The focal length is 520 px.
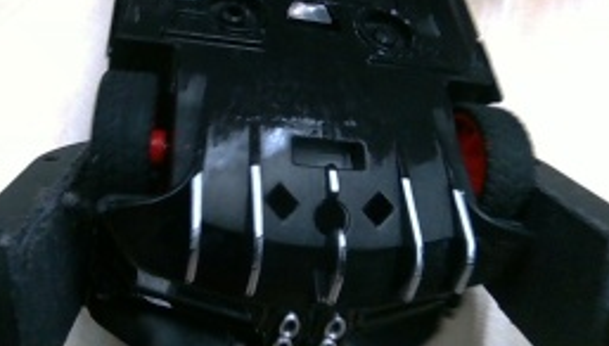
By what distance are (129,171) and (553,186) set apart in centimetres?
5.9

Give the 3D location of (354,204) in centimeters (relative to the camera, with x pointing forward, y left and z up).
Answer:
(6.6, -0.6, -0.4)

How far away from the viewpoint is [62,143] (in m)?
0.112

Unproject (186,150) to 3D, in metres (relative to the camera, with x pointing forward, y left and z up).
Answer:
(0.064, 0.015, 0.003)

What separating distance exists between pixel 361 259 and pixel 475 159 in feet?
0.085

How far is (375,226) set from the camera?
65 mm

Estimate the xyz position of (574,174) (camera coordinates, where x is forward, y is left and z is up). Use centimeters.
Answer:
(12.4, -6.0, 0.0)

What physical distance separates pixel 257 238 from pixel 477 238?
1.13 inches

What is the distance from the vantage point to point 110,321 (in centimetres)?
7.8

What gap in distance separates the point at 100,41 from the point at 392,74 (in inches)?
3.24

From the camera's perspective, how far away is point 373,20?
0.273ft

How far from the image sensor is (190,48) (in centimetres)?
7.1

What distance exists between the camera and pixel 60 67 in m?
0.120

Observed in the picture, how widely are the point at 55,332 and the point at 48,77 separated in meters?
0.074

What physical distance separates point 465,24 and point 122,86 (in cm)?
5.6

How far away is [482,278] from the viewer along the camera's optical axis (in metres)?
0.080

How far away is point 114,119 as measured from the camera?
0.216 feet

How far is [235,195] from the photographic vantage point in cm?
6.2
